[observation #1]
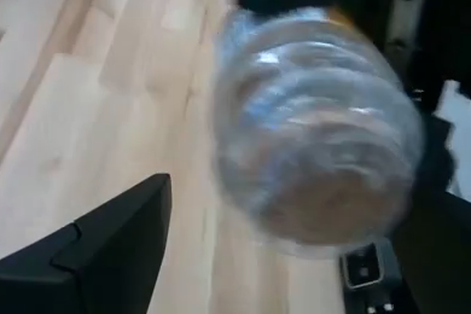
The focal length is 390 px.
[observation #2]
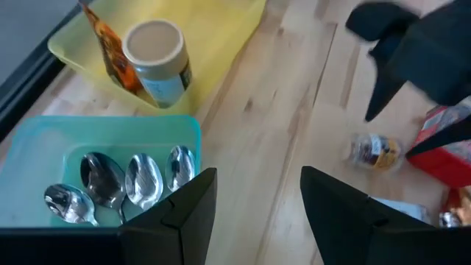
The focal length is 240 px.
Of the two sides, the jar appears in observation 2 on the left.
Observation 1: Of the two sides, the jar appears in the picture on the right.
